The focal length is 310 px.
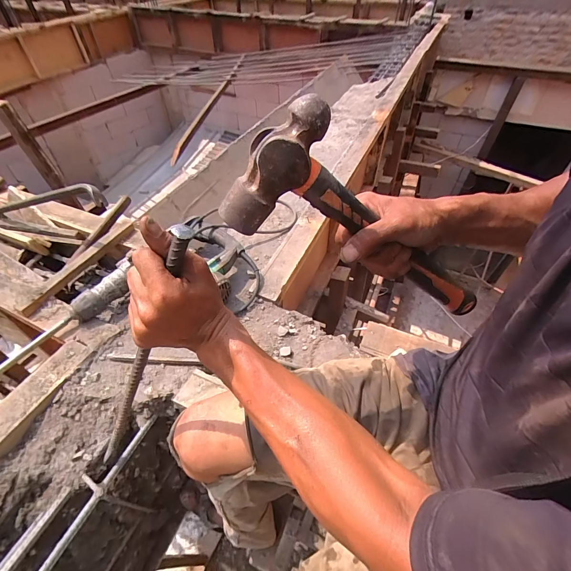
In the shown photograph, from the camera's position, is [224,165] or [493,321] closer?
[493,321]

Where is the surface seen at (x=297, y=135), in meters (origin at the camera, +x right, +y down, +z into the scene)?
(0.009, -0.114, 0.235)

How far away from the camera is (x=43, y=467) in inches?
19.93

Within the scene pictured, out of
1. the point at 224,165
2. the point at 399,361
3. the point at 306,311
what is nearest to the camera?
the point at 399,361

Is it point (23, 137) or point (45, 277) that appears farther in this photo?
point (23, 137)

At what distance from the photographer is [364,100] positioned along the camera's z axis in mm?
1528

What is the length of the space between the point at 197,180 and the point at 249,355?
1025 mm

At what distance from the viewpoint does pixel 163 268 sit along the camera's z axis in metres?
0.268

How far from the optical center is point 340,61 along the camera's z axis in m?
2.261

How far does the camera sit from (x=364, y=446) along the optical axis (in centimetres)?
26.7

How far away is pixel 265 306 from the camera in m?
0.700

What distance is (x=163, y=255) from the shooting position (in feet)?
0.904

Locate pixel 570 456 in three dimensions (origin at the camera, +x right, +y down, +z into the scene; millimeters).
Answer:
(172, 103, 188)

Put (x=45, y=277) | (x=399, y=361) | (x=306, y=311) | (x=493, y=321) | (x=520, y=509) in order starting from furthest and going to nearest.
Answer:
1. (x=306, y=311)
2. (x=45, y=277)
3. (x=399, y=361)
4. (x=493, y=321)
5. (x=520, y=509)

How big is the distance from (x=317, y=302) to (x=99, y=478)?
0.805 meters

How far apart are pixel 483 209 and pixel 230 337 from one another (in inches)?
11.78

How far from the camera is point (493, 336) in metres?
0.306

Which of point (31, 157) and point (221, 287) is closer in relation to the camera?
point (221, 287)

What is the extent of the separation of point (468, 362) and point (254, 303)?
456 mm

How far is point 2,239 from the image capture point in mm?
816

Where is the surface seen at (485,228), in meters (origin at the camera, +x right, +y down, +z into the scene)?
(0.220, -0.063, 0.343)

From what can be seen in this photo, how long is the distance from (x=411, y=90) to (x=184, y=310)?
93.95 inches

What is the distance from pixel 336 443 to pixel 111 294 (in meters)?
0.590
